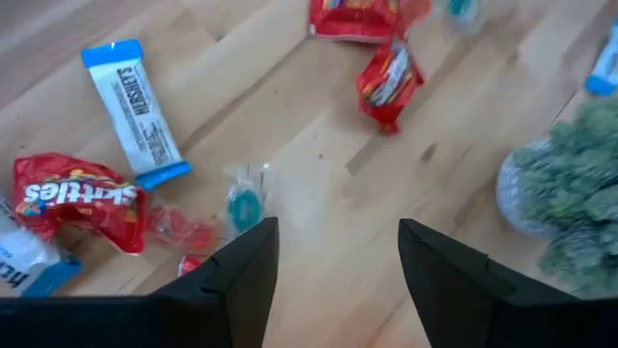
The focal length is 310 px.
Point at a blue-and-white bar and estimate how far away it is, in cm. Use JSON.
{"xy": [135, 111], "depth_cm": 19.3}
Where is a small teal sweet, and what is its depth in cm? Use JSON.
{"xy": [243, 203], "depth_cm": 22.3}
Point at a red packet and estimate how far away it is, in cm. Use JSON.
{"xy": [77, 198], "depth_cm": 16.8}
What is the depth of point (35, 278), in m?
0.175
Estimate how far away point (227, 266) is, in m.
0.070
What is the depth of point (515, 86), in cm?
31.2
